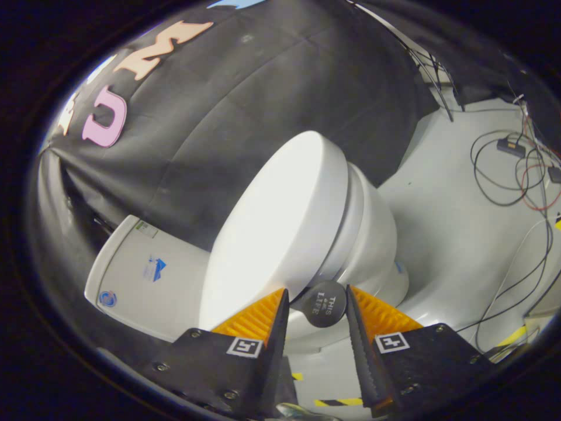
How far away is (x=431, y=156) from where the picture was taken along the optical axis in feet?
1.89

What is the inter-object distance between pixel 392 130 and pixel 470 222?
482 mm

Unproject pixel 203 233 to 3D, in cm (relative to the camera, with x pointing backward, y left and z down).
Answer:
(-85.0, 36.9, 11.5)

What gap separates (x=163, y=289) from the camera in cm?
34.7

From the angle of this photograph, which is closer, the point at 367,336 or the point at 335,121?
the point at 367,336

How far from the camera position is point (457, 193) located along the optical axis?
1.386 feet

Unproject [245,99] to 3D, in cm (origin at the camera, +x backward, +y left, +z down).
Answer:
(-50.9, 13.1, -40.3)

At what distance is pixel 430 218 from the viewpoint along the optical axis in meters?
0.47

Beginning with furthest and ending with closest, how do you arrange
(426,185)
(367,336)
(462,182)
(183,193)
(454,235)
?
(183,193) → (426,185) → (462,182) → (454,235) → (367,336)

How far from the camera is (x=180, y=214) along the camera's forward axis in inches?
30.71

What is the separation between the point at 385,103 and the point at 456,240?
586 millimetres

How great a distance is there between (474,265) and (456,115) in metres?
0.84

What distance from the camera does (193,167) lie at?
0.65 meters

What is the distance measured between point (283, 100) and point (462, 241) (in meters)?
0.72

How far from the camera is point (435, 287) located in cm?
33.0

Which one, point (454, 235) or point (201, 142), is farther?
point (201, 142)

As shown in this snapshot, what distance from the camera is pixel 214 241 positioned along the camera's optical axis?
2.908 feet

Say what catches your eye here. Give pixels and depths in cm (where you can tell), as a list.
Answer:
- bowl (378, 248)
- white tank (141, 275)
- seat ring (352, 217)
- round dark handle knob (325, 304)
- pale floor (451, 234): 38.1 cm
